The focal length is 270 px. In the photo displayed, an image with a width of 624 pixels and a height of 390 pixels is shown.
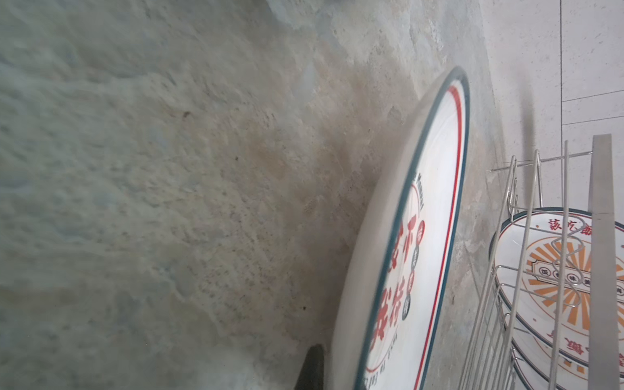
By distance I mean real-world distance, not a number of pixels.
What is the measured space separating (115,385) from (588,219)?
45.7 cm

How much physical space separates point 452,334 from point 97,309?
0.306 m

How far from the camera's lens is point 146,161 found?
82mm

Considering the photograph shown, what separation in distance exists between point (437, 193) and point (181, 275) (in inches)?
6.13

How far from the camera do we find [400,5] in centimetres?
18.4

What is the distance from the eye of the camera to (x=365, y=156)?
158 millimetres

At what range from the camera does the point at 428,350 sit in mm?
202

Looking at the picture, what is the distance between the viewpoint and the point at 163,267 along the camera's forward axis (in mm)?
85

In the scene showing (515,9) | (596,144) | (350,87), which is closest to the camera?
(350,87)

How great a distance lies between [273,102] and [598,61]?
1.459 ft

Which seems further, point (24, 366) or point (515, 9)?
point (515, 9)

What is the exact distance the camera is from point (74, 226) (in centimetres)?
7.1

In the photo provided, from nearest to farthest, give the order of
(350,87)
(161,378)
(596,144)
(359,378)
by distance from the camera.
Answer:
(359,378) < (161,378) < (350,87) < (596,144)

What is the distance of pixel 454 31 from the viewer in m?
0.259

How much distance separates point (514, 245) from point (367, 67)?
11.49 inches

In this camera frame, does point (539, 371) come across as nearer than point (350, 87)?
No

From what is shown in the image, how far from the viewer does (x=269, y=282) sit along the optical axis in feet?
0.366

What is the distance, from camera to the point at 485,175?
0.352 metres

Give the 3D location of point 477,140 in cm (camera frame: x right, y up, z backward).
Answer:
(20.2, 6.1, -32.2)

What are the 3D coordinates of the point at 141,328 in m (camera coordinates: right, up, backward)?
(-0.050, -0.037, -0.081)

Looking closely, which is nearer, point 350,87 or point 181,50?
point 181,50

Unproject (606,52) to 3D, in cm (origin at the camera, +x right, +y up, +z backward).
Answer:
(35.7, 16.1, -31.7)

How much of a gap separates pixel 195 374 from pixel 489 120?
41.5 centimetres
